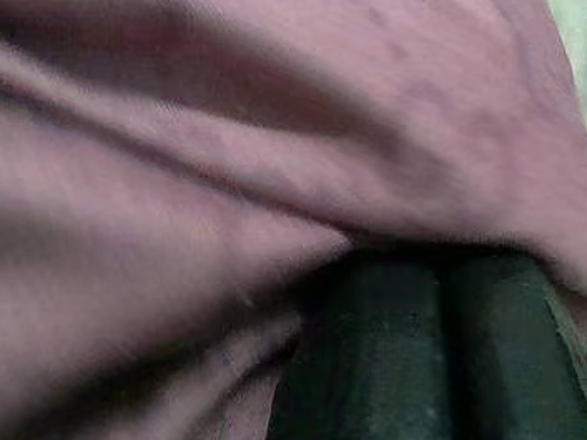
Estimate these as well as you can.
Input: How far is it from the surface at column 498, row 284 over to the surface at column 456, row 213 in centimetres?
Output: 1.0 cm
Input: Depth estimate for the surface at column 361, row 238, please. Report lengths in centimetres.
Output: 7.3 cm
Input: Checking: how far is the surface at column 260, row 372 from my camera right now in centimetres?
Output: 7.8 cm
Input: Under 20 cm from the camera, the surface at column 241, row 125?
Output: yes
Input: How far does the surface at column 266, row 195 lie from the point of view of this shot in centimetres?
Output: 7.3 cm
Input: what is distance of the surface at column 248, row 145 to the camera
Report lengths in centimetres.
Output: 7.4 cm
